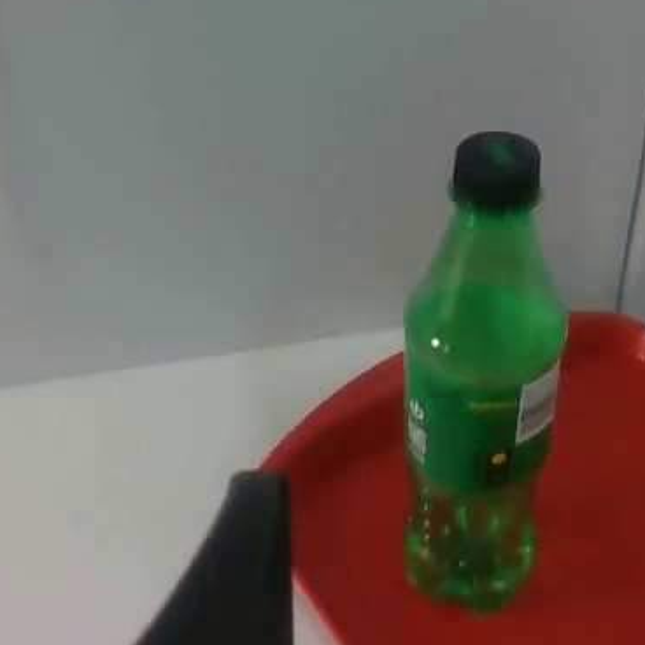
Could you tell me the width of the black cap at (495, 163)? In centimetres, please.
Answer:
The real-world width of the black cap at (495, 163) is close to 2.8 cm.
